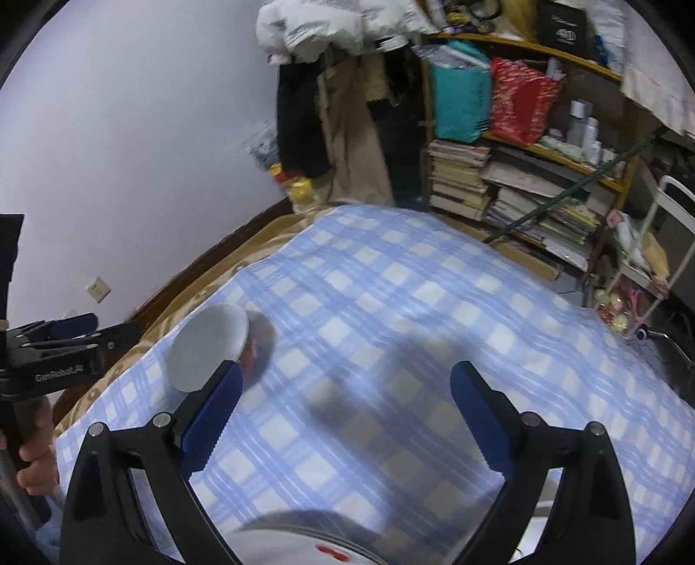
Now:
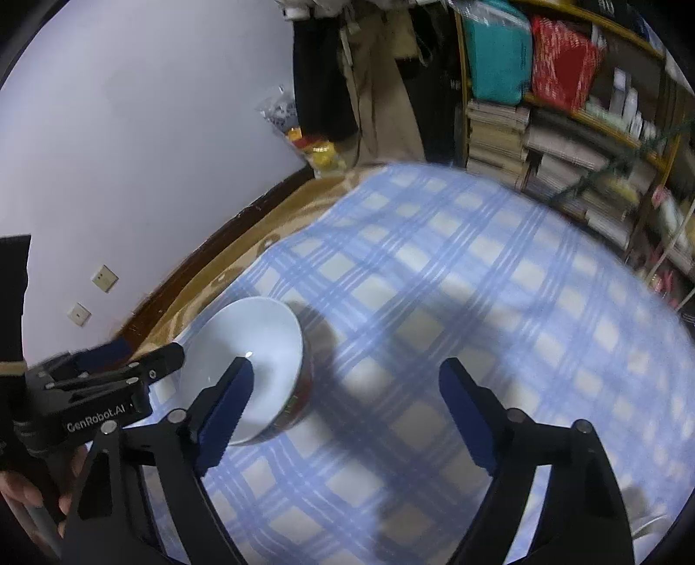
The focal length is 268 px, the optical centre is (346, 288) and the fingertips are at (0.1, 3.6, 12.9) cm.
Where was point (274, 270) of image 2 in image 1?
[240, 287]
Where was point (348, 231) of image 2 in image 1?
[297, 261]
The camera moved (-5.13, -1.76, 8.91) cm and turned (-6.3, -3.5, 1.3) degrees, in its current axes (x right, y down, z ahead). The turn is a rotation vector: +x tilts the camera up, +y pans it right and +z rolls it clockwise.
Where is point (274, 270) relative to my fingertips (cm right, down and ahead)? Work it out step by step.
Match in image 1: (240, 287)
Lens distortion: too large to triangulate
Depth ≈ 27.2 cm
Right of the camera ≈ -7.5 cm
Down from the camera ≈ -1.9 cm
From the fingertips = (right, down, depth) − fingertips = (-7.5, -1.9, 27.2) − (0.1, 3.6, 12.9) = (-7.6, -5.5, 14.3) cm
Would closing now pinch that exact spot? no
